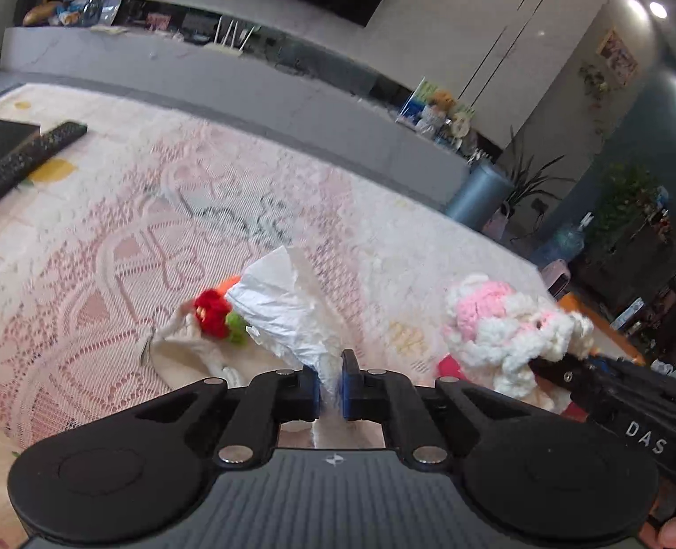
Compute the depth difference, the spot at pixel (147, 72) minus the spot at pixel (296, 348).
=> approximately 1.1 m
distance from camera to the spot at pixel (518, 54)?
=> approximately 1.4 m
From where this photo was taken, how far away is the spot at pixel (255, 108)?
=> approximately 1.4 m
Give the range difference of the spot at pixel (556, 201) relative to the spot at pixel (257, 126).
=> approximately 0.6 m
